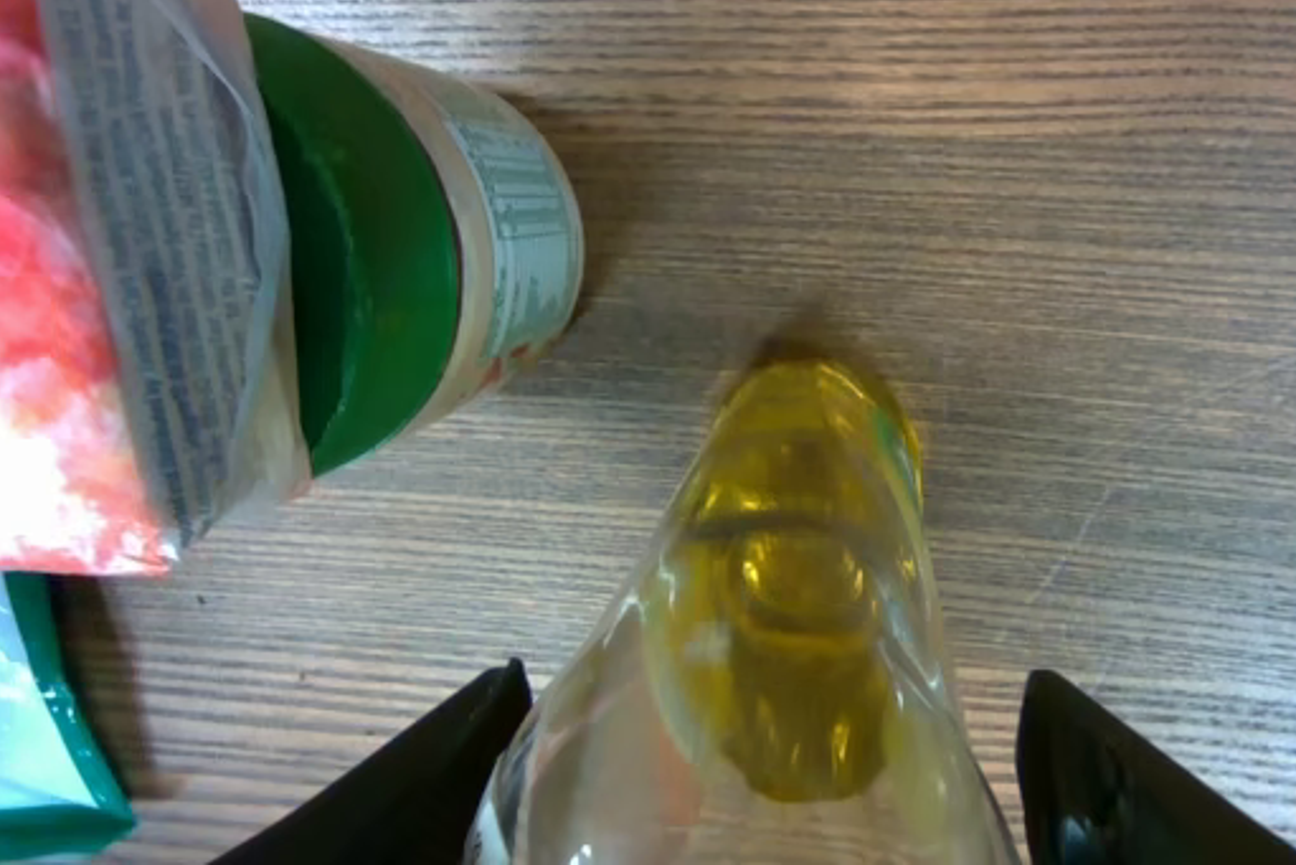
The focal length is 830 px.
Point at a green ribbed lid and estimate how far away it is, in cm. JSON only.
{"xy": [371, 219], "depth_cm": 9.8}
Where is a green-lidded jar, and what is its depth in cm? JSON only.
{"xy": [429, 191], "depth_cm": 11.2}
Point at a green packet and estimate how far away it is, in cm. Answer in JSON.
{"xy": [46, 792], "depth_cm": 22.3}
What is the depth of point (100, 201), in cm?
7.4
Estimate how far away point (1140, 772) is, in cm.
6.8
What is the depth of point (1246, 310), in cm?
16.5
